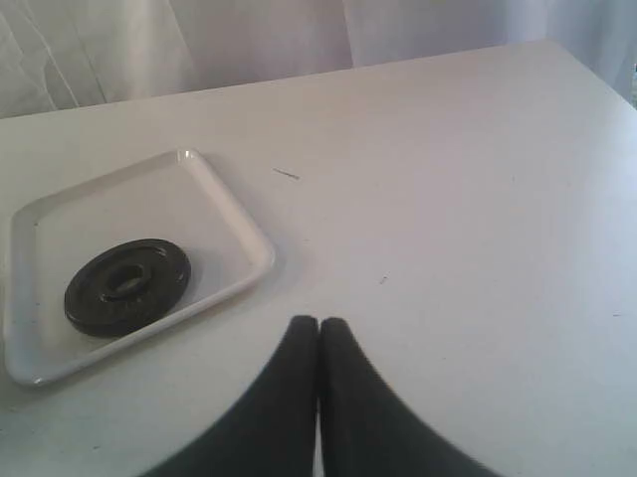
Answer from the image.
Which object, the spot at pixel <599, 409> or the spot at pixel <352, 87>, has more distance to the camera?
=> The spot at pixel <352, 87>.
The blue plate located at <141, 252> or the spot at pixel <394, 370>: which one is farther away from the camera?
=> No blue plate in view, so I can't say.
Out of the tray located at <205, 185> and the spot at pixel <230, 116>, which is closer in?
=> The tray located at <205, 185>.
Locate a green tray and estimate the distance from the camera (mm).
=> I don't see a green tray.
